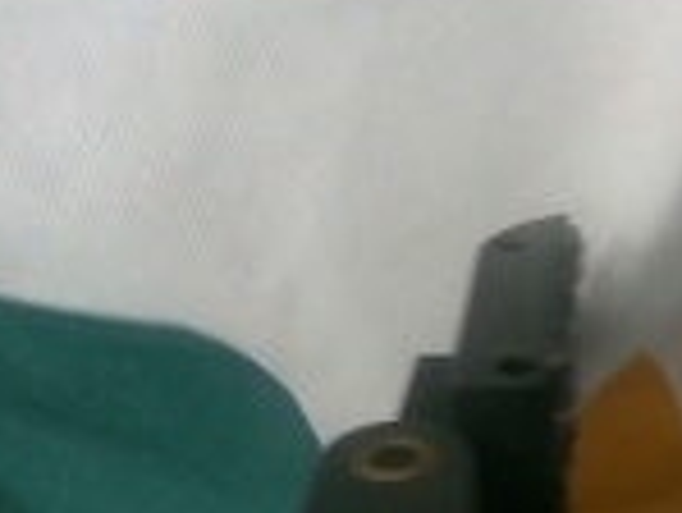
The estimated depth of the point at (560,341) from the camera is 8.3 centimeters.
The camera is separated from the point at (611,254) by 12.9 centimeters.
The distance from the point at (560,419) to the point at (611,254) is 5.7 centimeters.
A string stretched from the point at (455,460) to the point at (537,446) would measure 0.8 centimeters.
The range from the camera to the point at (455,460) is 7.1 centimeters.
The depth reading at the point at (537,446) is 7.5 centimeters.
